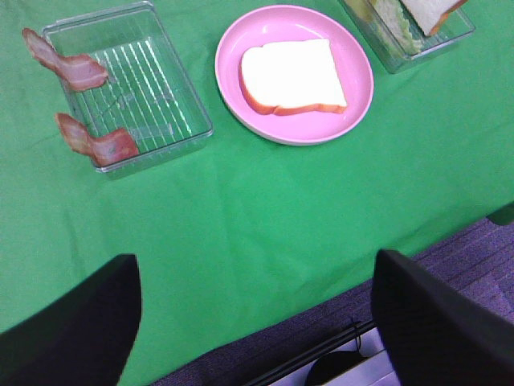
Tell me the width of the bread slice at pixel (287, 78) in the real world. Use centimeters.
13 cm or so.
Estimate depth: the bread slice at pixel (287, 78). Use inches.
It's about 20 in away.
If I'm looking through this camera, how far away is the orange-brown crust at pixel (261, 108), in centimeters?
Estimated at 50 cm.
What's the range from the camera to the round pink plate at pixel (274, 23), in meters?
0.55 m or so.
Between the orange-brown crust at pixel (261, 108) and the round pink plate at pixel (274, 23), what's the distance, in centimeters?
About 14 cm.
